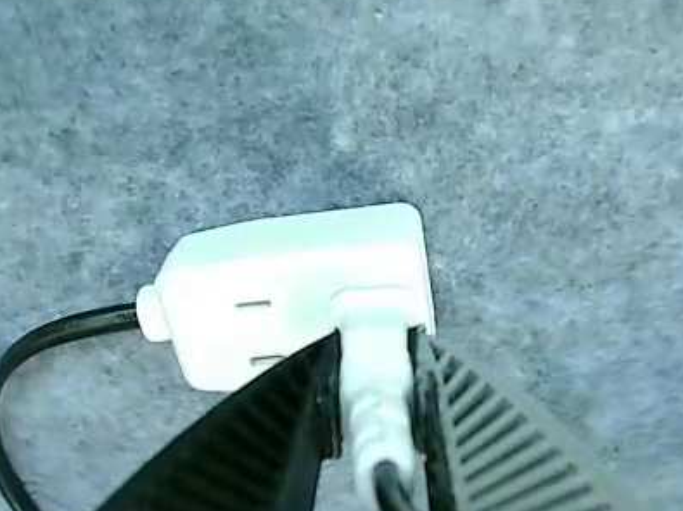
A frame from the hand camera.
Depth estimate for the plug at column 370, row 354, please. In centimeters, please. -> 12.1
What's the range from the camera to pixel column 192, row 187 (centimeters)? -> 15.5
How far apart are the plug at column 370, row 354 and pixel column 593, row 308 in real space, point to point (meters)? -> 0.059
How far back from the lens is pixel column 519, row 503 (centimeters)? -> 8.9
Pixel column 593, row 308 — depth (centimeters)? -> 15.6
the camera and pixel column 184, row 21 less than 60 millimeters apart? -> No.
